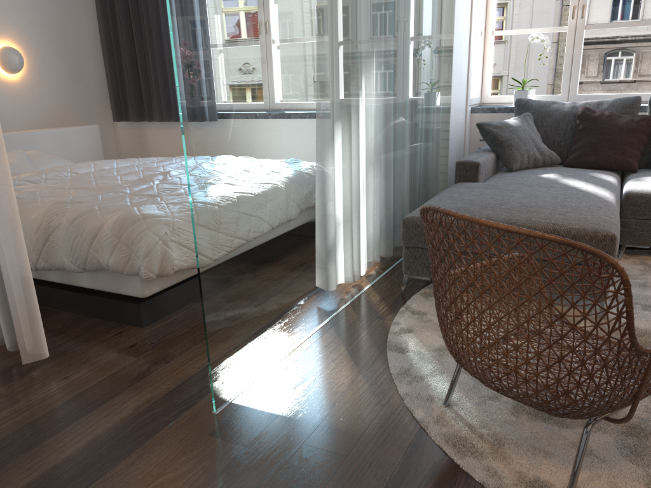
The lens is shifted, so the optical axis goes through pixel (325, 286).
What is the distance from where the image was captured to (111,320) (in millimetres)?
2679

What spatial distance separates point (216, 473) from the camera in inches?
63.4

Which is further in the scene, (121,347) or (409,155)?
(409,155)

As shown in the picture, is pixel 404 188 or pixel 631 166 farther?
pixel 631 166

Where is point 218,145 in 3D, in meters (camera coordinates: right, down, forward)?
(-0.33, -0.43, 1.73)

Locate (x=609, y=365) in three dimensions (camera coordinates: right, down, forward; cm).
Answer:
(88, 24, 174)

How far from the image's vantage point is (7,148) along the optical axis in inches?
162

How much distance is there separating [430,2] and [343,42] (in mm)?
1249

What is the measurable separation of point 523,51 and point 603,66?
7532 mm

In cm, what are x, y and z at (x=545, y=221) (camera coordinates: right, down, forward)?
(99, -29, 254)

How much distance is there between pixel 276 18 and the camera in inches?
75.8

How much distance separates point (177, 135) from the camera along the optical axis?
5.18 meters

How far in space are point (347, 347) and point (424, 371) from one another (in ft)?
1.21

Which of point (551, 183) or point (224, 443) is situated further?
point (551, 183)

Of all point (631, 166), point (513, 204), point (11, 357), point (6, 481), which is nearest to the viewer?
point (6, 481)

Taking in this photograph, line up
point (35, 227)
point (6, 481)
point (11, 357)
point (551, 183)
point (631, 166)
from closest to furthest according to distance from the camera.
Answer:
point (6, 481) → point (11, 357) → point (35, 227) → point (551, 183) → point (631, 166)

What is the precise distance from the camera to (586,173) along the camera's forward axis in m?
3.60

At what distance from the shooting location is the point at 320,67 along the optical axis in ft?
7.34

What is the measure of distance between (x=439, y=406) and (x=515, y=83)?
61434mm

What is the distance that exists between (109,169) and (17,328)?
1626 mm

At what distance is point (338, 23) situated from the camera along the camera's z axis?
233cm

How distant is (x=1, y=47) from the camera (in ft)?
14.3

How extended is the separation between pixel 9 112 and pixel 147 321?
2994 millimetres
